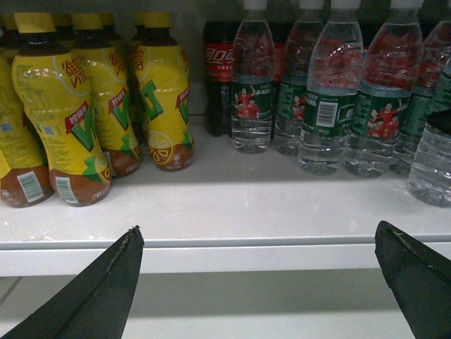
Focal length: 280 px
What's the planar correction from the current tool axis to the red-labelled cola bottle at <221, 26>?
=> left 0.9 in, up 2.0 in
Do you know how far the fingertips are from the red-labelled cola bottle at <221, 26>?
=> 16.4 in
